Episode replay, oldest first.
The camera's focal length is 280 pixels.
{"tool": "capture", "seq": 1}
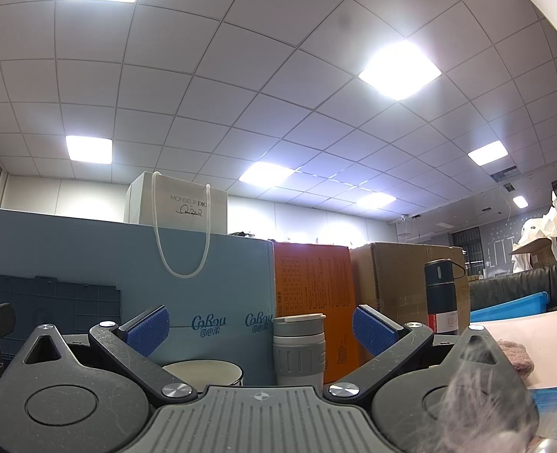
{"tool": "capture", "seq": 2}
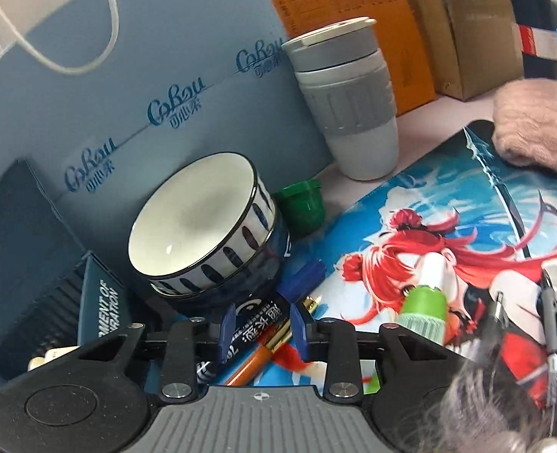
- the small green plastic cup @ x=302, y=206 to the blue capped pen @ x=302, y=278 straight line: 5.8 cm
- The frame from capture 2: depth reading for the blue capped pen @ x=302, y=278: 19.1 cm
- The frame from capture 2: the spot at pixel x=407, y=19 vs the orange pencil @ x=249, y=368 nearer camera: The orange pencil @ x=249, y=368
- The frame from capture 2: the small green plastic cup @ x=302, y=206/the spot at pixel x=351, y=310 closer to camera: The spot at pixel x=351, y=310
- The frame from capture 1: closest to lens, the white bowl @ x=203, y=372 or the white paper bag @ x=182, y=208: The white bowl
